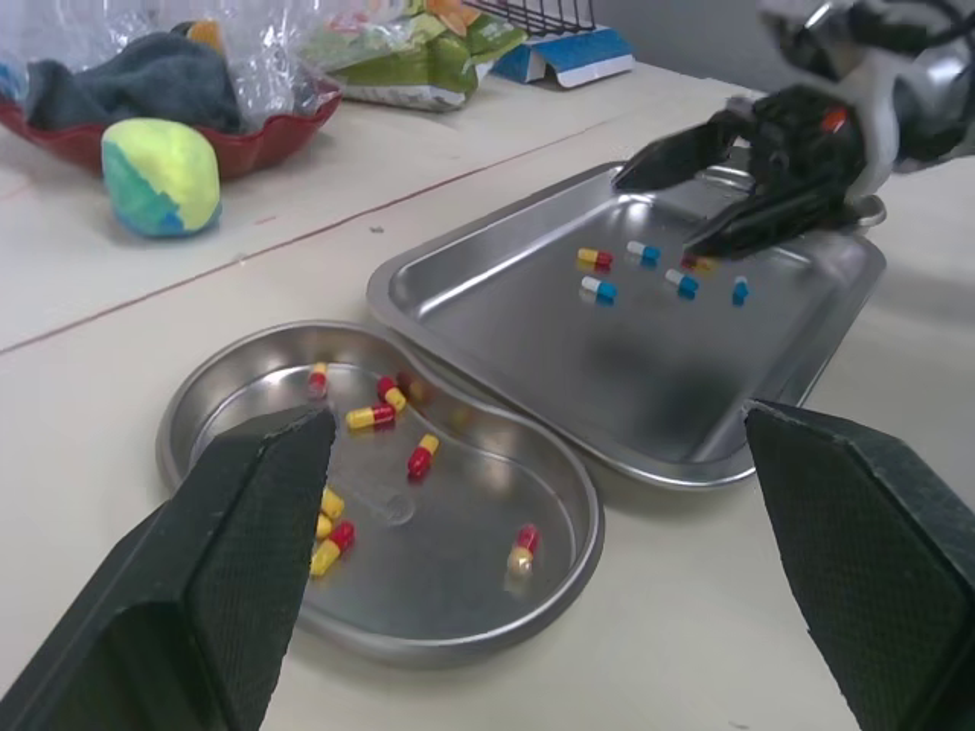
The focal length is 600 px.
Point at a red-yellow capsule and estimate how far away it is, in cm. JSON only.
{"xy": [377, 414], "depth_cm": 25.9}
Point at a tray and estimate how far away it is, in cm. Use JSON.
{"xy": [421, 594], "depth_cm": 19.9}
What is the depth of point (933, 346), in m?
0.343
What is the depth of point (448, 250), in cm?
34.6
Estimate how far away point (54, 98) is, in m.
0.365
